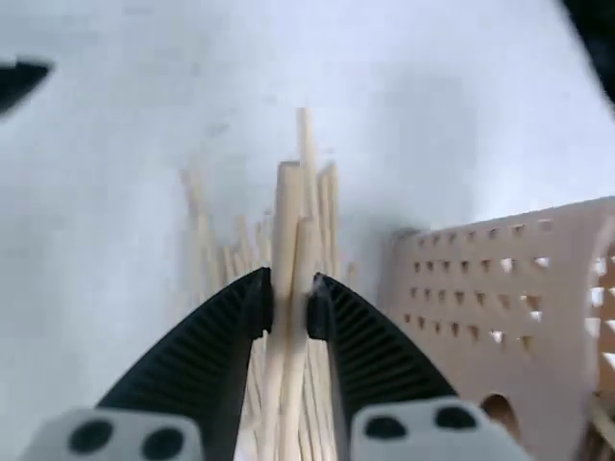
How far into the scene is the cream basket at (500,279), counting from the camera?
18.6 centimeters
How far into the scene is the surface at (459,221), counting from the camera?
31.9 centimeters
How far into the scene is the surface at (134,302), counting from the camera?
24.9 centimeters
